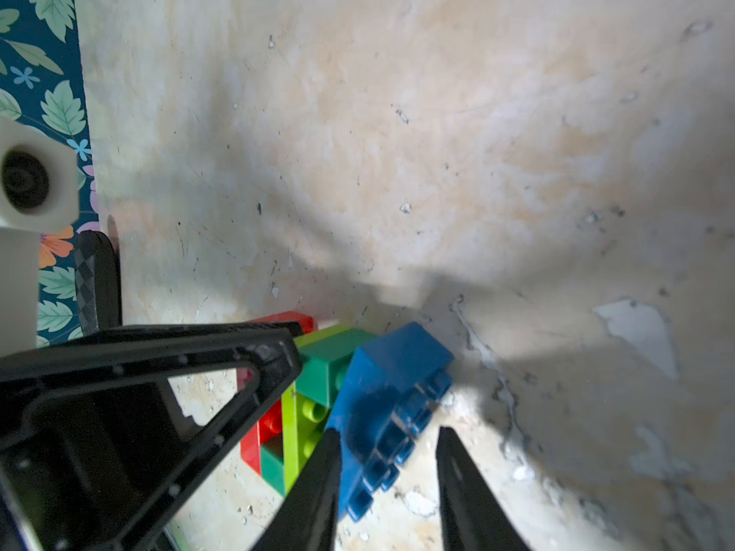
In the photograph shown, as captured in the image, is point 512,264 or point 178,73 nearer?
point 512,264

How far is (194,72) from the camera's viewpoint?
0.22m

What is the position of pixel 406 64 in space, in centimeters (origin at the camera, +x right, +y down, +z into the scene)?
(1.4, -6.8, 10.4)

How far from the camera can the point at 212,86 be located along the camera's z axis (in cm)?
20.2

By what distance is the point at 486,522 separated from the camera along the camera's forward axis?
0.06 metres

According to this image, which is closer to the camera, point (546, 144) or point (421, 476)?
point (546, 144)

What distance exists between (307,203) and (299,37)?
0.228 feet

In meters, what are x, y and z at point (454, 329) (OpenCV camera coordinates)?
(0.030, 0.017, 0.104)

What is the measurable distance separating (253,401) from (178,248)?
0.21m

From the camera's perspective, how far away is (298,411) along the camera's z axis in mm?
119

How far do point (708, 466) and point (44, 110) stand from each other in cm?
78.1

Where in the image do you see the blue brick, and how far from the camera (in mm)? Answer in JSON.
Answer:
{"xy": [392, 377], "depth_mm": 91}

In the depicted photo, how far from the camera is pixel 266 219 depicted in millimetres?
172

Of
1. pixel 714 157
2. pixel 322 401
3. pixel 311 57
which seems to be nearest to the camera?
pixel 714 157

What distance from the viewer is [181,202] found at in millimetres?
257

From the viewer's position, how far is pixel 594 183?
0.243 ft

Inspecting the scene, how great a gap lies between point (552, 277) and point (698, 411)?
40 millimetres

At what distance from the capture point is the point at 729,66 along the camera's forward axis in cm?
5.7
